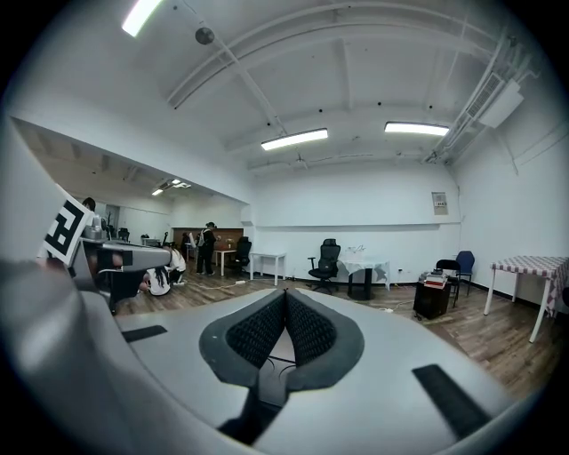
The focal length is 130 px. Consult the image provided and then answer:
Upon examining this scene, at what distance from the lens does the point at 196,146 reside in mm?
2292

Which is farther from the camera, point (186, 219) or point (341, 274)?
point (186, 219)

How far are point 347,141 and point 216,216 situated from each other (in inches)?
197.84

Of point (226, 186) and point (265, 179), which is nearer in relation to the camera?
point (226, 186)

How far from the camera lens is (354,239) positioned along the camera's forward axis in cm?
316.0

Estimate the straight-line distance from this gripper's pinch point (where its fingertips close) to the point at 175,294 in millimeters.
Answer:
3227

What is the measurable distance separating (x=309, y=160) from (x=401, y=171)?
8.101 feet

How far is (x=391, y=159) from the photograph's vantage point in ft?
9.324

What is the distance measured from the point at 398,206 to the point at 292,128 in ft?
10.248

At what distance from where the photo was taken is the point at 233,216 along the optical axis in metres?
4.637

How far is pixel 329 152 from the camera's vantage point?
326.0cm

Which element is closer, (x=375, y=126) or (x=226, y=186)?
(x=375, y=126)

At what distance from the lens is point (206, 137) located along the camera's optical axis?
249.8cm

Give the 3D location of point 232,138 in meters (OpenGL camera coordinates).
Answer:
(-1.334, 2.158, -2.946)

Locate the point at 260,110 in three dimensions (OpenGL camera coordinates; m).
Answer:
(-0.506, 2.257, -2.206)

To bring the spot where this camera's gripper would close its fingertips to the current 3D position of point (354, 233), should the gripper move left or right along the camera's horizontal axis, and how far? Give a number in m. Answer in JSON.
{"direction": "right", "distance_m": 1.737}

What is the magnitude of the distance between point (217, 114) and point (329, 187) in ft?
10.459

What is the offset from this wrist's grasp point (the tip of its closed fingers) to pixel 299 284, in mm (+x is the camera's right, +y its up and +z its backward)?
(360, -1524, -3182)

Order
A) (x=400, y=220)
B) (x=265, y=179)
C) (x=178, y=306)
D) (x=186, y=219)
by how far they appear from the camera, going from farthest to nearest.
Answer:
(x=186, y=219)
(x=265, y=179)
(x=400, y=220)
(x=178, y=306)

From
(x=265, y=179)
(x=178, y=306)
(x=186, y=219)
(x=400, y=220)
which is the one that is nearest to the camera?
(x=178, y=306)

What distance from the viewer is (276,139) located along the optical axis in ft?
7.487

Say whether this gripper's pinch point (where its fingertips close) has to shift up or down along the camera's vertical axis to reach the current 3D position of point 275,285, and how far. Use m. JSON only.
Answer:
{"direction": "down", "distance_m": 1.499}

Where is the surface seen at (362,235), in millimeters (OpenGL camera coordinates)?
(1912, -307, -3090)

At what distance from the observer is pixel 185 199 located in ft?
19.824

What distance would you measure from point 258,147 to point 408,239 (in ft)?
14.574

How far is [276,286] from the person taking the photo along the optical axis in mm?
3119

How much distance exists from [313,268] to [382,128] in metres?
3.583
